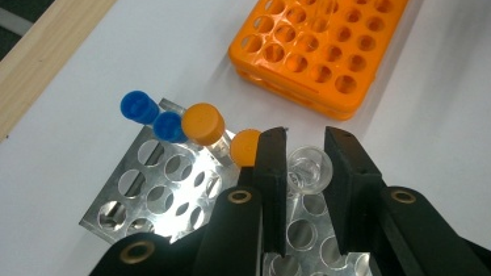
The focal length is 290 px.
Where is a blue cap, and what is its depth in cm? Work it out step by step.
Location: (138, 107)
Edge pixels: (125, 96), (152, 120)
Apparent size = sqrt((152 - 125)**2 + (120 - 96)**2) = 36 px
Physical size ~ 1.9 cm
Distance from the camera = focal length * physical size / apparent size = 290 * 1.9 / 36 = 15.3 cm
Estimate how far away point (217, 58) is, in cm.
30.4
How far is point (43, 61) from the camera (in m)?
0.338
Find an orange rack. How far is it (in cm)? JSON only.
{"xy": [307, 46], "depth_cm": 25.5}
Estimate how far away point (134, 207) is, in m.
0.188
